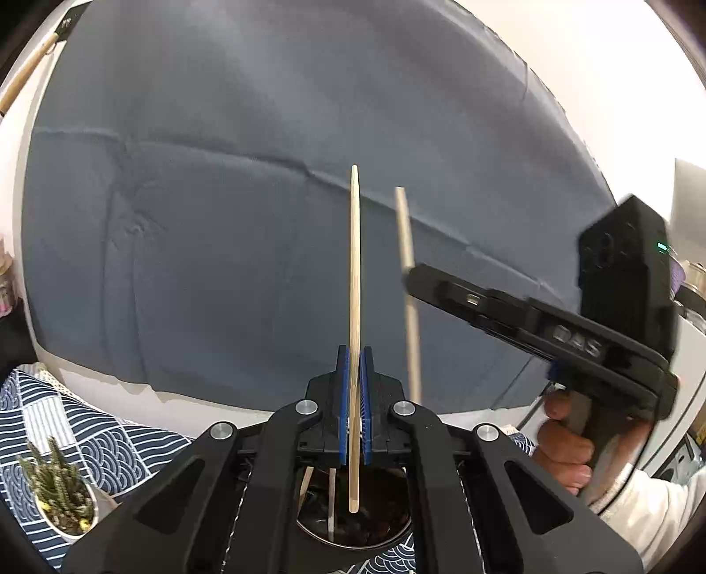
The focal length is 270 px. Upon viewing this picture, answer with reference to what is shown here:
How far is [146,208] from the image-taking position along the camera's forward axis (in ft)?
0.64

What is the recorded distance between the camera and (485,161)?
0.28m

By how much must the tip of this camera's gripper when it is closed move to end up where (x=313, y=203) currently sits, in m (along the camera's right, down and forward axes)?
(-0.036, -0.114, 0.114)

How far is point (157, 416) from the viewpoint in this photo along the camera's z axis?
0.29 metres

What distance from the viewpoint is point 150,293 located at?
230mm

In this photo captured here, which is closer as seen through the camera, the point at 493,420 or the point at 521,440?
the point at 521,440

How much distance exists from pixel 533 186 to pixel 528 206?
3.2 cm

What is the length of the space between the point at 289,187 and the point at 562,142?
0.43m

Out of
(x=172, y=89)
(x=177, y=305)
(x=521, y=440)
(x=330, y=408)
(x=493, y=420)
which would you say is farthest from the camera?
(x=493, y=420)

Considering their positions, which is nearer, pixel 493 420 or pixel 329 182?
pixel 329 182

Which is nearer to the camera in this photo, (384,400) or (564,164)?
(384,400)

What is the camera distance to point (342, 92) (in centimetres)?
20.5

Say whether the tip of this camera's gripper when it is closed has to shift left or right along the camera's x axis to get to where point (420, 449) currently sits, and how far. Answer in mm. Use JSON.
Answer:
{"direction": "right", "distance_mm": 18}

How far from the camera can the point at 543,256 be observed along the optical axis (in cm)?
37.8

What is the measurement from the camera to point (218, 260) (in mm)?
240

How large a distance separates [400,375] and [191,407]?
1.013 feet

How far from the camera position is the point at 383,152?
0.24 m

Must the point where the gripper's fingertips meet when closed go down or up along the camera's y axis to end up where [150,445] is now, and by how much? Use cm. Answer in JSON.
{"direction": "down", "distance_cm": 14.6}

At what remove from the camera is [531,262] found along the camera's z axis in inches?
14.64

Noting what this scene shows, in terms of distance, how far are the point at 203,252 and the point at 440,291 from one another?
0.704 feet

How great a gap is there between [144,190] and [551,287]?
632 millimetres

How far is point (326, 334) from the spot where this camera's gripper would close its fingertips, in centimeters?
18.4

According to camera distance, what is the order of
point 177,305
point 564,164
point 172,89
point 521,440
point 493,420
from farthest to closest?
point 493,420 > point 521,440 > point 564,164 > point 177,305 > point 172,89

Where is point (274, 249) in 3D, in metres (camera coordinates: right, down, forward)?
(-0.075, -0.037, 0.252)

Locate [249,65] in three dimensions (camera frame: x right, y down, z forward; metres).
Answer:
(-0.093, -0.201, 0.169)

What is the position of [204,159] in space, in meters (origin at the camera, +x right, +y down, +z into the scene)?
(-0.131, -0.115, 0.196)

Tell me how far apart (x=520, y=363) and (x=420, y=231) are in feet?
1.40
